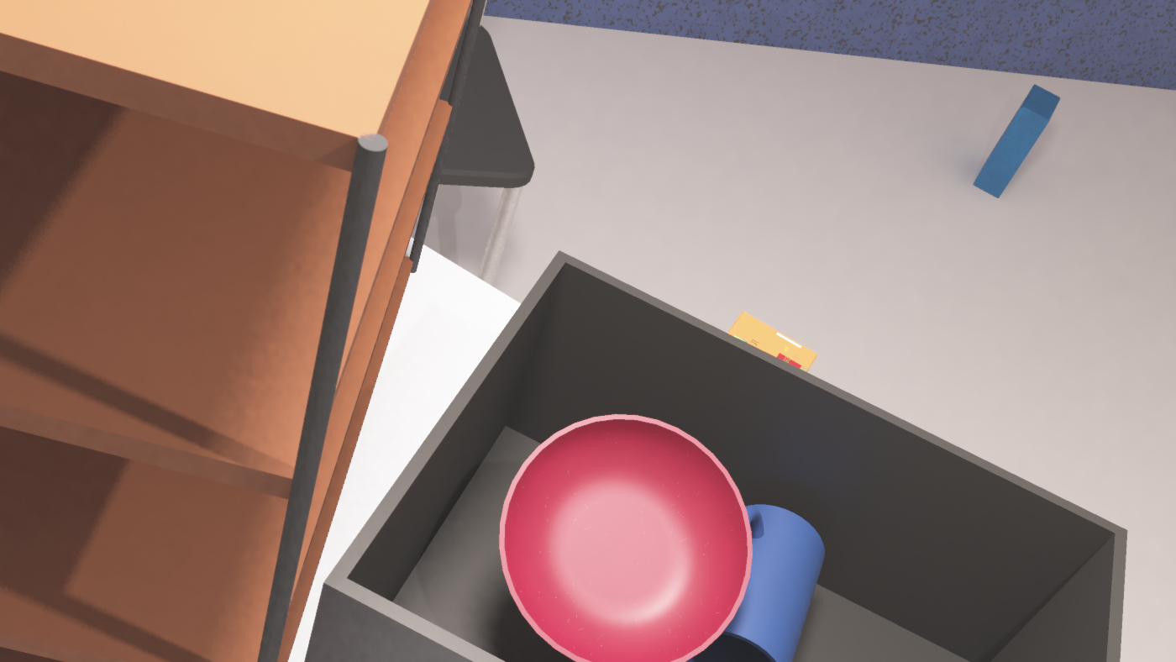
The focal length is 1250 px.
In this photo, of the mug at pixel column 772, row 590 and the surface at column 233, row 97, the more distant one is the mug at pixel column 772, row 590.
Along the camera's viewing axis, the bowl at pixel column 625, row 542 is 77.2 cm out.
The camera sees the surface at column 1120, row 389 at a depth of 270.7 cm.
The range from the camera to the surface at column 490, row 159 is 188.2 cm.
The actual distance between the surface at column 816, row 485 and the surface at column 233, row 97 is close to 58.7 cm.
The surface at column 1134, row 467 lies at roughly 253.5 cm from the camera.
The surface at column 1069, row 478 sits 245.5 cm from the camera.
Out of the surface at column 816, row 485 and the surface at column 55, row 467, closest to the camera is the surface at column 55, row 467.
